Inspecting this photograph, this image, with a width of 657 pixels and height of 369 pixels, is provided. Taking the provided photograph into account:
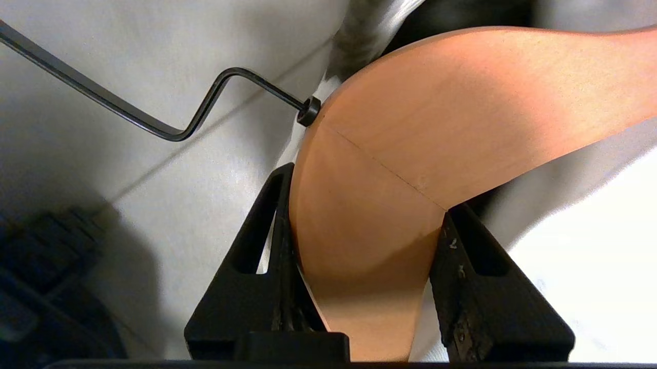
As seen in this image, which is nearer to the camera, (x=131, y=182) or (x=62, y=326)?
(x=62, y=326)

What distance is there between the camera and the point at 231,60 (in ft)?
1.283

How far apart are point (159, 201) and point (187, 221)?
0.043m

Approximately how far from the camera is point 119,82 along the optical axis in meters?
0.381

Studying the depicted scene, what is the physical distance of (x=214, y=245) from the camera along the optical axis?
449 mm

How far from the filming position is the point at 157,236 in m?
0.436

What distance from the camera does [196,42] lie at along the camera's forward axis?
0.380m

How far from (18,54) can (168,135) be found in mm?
170

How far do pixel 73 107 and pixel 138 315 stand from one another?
0.936 feet

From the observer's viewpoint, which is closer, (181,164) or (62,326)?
(62,326)

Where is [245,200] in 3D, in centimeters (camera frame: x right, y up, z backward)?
(-11.0, -2.0, -43.9)

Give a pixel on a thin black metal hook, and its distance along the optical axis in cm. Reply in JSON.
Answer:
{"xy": [176, 137], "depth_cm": 40.5}

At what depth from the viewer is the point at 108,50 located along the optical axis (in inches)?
14.61

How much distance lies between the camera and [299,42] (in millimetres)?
394

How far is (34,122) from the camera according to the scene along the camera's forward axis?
38.1cm

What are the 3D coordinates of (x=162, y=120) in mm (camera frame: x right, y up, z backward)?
(-199, 78, -398)

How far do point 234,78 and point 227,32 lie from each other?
51mm
